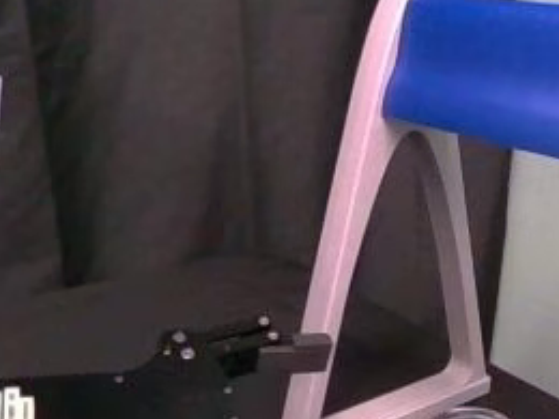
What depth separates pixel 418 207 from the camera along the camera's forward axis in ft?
3.13

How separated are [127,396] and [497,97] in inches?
8.54

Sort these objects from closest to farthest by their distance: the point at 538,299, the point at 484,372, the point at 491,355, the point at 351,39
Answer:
the point at 484,372
the point at 351,39
the point at 538,299
the point at 491,355

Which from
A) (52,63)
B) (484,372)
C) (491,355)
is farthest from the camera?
(491,355)

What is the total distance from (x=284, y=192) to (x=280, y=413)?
34.6cm

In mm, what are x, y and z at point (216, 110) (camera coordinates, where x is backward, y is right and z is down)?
(-826, -58, -94)

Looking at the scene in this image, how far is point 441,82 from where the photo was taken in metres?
0.43

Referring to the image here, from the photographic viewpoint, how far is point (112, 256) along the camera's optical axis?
832 mm

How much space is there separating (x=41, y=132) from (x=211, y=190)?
0.570 ft

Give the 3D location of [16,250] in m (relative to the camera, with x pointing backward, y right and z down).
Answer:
(-0.769, -0.225, 0.036)

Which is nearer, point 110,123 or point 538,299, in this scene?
point 110,123

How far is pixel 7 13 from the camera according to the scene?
2.305ft

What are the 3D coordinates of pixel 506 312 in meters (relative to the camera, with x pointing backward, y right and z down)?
(-1.037, 0.285, 0.130)

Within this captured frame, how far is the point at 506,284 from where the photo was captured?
102.6 centimetres

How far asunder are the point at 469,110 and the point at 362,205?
9.1cm

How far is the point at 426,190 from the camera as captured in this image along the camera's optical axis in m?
0.53

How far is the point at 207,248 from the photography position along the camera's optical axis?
872 millimetres

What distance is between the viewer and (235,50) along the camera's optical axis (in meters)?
0.81

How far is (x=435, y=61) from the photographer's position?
440 millimetres

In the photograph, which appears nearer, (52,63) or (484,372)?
(484,372)

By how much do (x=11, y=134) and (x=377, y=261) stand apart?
40.5 cm

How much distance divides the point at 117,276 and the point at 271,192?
0.570 feet
